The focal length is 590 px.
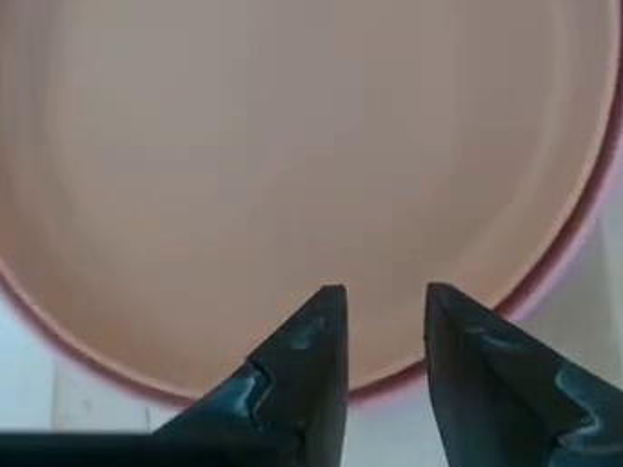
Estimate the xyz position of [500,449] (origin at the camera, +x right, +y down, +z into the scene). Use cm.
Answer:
(2.4, 2.7, 7.5)

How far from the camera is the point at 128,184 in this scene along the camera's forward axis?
0.621ft

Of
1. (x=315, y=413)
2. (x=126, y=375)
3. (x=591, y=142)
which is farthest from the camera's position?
(x=126, y=375)

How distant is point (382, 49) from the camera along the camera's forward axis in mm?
171

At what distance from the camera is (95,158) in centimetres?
19.1

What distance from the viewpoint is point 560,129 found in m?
0.15

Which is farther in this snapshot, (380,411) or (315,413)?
(380,411)

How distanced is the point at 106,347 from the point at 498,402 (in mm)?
129

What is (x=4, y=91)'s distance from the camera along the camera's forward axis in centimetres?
19.2

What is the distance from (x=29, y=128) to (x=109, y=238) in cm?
4.6

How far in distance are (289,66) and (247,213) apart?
0.05 metres

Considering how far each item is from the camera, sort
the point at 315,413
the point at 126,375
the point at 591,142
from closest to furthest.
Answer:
the point at 315,413
the point at 591,142
the point at 126,375

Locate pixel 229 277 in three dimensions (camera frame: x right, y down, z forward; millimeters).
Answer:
(-25, 13, 181)

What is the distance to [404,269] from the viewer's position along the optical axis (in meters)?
0.17

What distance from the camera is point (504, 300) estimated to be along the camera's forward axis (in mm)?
146

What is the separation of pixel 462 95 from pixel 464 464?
107 mm

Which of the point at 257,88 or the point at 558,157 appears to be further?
the point at 257,88

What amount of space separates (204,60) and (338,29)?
0.04 m

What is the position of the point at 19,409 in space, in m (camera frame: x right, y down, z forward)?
(-0.100, 0.060, 0.207)

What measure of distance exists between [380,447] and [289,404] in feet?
0.40

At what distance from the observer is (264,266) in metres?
0.18

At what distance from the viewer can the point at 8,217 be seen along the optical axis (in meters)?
0.18
